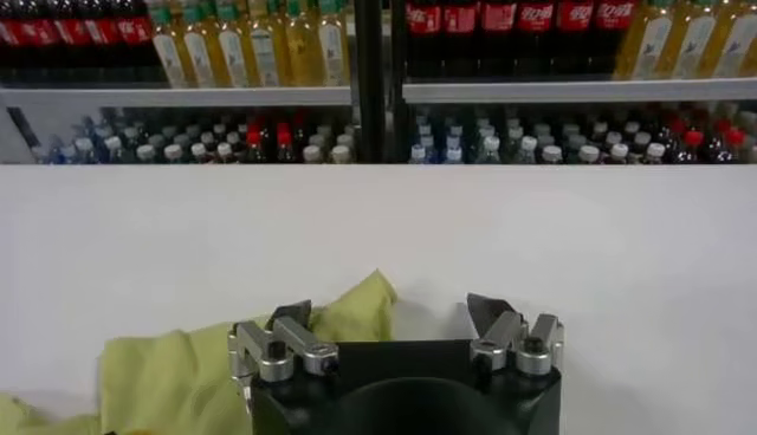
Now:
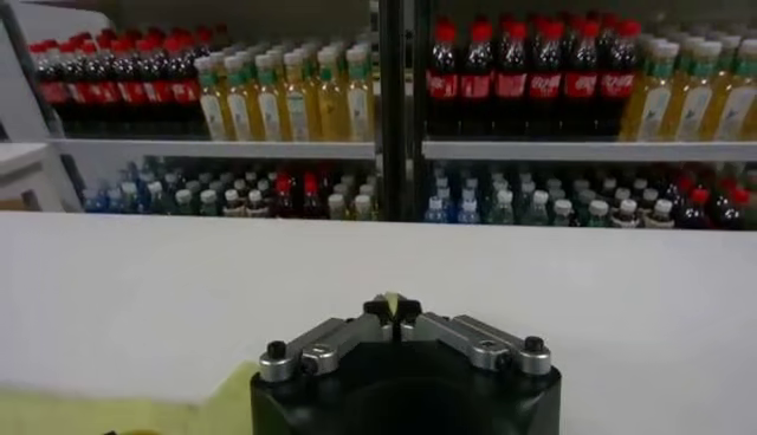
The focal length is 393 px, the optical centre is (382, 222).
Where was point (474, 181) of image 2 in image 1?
[459, 128]
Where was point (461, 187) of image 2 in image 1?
[446, 134]
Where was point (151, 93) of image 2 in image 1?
[96, 33]
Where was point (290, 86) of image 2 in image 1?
[254, 23]
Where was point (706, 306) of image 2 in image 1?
[726, 248]
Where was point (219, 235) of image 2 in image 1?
[167, 186]
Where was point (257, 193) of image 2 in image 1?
[226, 146]
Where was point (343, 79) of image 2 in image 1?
[313, 14]
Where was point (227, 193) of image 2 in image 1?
[194, 147]
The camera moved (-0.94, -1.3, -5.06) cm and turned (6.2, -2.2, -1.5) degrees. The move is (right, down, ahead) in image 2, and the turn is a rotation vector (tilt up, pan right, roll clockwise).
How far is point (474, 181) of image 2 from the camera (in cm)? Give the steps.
In image 1: (459, 128)
Lens distortion: small
With the camera's turn undone = (459, 128) rotated by (-6.2, 2.2, 1.5) degrees = (475, 174)
Shift in y = 174 - 181 = -7 px, too small to triangulate
Depth by eye ≈ 105.7 cm
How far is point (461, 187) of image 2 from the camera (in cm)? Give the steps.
In image 1: (446, 134)
Lens distortion: small
With the camera's turn undone = (446, 134) rotated by (-6.2, 2.2, 1.5) degrees = (462, 179)
Shift in y = 179 - 187 = -8 px, too small to triangulate
Depth by eye ≈ 107.1 cm
